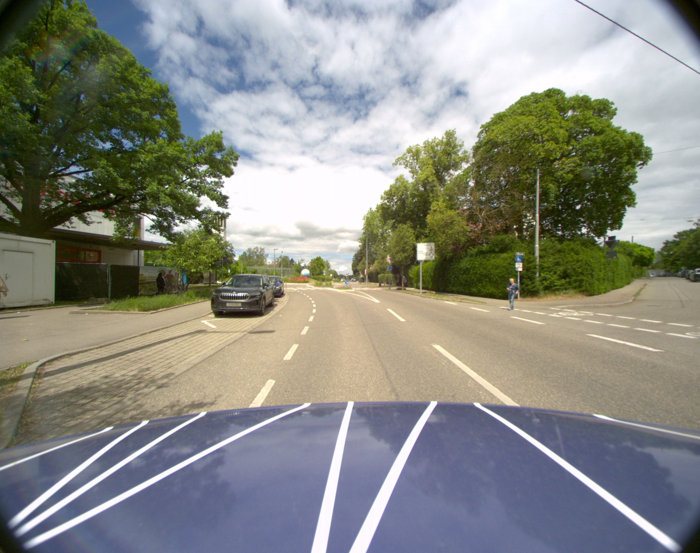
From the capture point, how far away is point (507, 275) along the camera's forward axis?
1591 centimetres

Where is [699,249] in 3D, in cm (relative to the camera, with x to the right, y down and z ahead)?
(10377, -880, 7330)

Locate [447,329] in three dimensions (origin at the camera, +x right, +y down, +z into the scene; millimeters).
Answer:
(2936, 1518, 7483)

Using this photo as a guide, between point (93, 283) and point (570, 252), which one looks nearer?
point (93, 283)

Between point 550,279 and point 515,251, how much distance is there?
269cm

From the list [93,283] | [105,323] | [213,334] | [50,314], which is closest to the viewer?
[213,334]

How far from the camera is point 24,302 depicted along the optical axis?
9.81m

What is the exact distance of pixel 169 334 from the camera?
700 cm

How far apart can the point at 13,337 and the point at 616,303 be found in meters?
24.1

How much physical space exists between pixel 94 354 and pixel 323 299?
42.4 ft

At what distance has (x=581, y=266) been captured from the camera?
16142 millimetres

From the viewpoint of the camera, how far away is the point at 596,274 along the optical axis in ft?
53.9

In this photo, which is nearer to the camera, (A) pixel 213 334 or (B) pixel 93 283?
(A) pixel 213 334

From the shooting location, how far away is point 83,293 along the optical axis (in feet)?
40.7

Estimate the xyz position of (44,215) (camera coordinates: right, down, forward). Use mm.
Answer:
(-18842, -3902, 15104)

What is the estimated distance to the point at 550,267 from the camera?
51.9 feet

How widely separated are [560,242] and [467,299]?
945cm

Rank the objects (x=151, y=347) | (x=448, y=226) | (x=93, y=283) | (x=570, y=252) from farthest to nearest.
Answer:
(x=448, y=226), (x=570, y=252), (x=93, y=283), (x=151, y=347)

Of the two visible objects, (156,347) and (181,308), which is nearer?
(156,347)

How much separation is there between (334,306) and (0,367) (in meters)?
10.4

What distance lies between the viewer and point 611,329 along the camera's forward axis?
25.7 feet

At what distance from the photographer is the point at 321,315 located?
35.0 feet

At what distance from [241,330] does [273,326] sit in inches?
43.1
